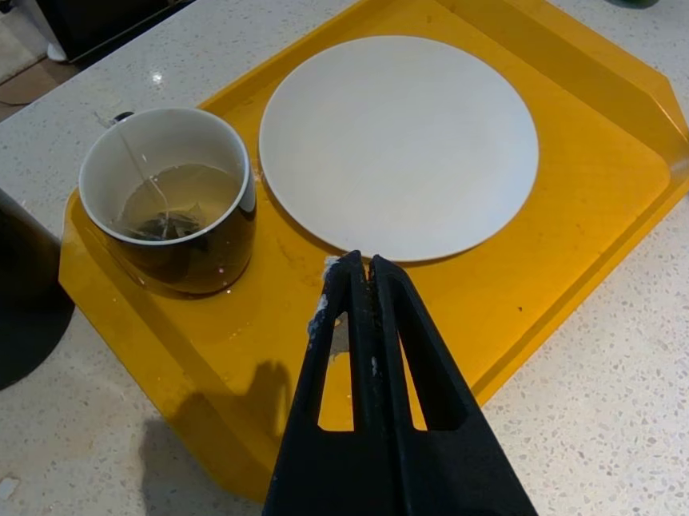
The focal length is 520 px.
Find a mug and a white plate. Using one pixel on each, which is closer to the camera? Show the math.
Mug: at (162, 138), depth ≈ 29.8 cm
White plate: at (400, 136), depth ≈ 39.3 cm
Comparison: 29.8 < 39.3
Closer to the camera: mug
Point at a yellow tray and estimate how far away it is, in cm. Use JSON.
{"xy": [209, 350], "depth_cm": 33.0}
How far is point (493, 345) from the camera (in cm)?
33.1
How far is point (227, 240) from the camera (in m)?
0.286
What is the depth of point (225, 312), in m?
0.341
